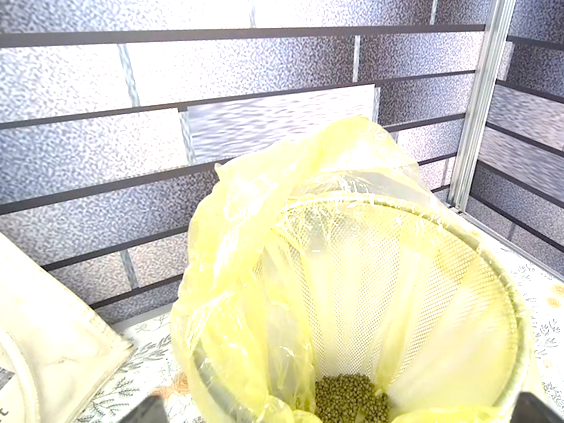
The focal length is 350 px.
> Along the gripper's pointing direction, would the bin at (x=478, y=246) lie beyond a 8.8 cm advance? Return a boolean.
true
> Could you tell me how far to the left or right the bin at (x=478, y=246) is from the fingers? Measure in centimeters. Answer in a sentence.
Centering the tool tip on the bin at (x=478, y=246) calls for a sideways translation of 12.1 cm right.
